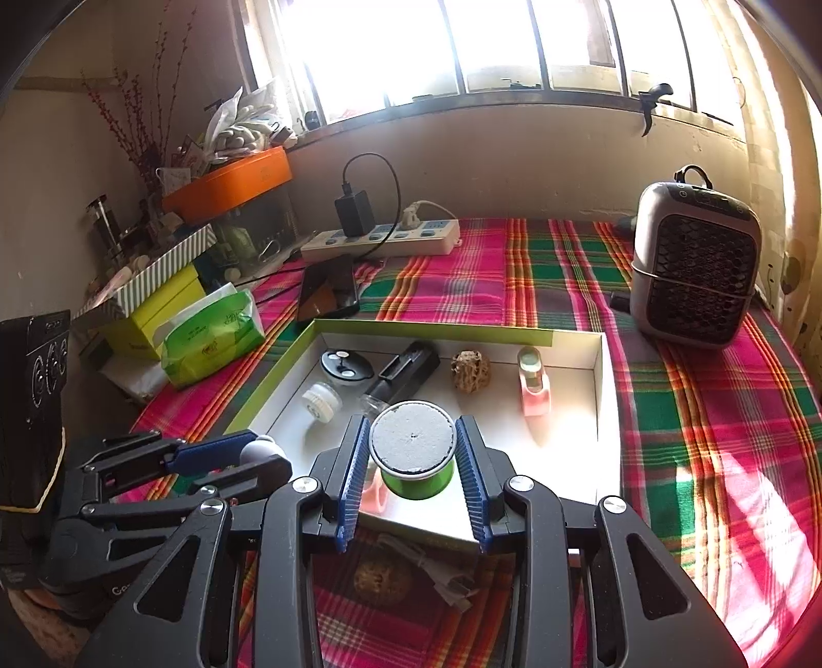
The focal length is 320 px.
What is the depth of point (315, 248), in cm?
47.7
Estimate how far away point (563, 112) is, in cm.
35.0
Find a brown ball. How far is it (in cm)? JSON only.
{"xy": [384, 580], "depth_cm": 11.7}
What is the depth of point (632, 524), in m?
0.054
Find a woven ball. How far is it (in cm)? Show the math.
Pixel: (469, 365)
Edge pixels: (470, 350), (471, 392)
Apparent span = √((471 − 470)² + (392 − 350)²) = 42 px
True span ≈ 2.9 cm
Distance from the camera = focal length × true span / apparent span = 320 × 2.9 / 42 = 22.1 cm
